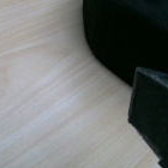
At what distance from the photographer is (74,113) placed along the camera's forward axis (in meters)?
0.190

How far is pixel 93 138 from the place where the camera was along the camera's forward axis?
0.182 meters

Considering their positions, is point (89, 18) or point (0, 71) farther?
point (89, 18)

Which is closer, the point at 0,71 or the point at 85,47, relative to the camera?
the point at 0,71

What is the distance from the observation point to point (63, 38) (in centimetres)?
23.8

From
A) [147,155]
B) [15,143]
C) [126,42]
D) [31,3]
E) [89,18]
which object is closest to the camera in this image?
[15,143]

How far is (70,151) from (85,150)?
0.034 feet

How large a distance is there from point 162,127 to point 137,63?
121 mm

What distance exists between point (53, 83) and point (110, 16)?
0.067 meters

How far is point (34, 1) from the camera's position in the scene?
26.4cm

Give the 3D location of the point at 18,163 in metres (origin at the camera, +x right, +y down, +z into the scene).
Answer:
(-0.039, 0.048, 0.156)

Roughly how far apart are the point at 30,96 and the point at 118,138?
66mm

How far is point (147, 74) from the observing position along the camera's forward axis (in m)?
0.098

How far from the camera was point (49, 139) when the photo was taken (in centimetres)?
17.2

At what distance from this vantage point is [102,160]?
17.4 cm

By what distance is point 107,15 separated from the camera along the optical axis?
0.682 feet

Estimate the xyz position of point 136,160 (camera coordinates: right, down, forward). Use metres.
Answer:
(0.031, 0.048, 0.181)

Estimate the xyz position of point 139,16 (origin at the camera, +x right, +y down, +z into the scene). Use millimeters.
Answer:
(37, -47, 193)

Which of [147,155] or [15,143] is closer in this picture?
[15,143]

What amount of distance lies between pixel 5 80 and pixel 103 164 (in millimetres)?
89

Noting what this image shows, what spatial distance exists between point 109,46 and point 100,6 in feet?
0.105

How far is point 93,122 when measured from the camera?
190 millimetres

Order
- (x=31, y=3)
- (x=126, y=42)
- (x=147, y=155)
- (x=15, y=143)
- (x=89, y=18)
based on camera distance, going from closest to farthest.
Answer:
(x=15, y=143)
(x=147, y=155)
(x=126, y=42)
(x=89, y=18)
(x=31, y=3)
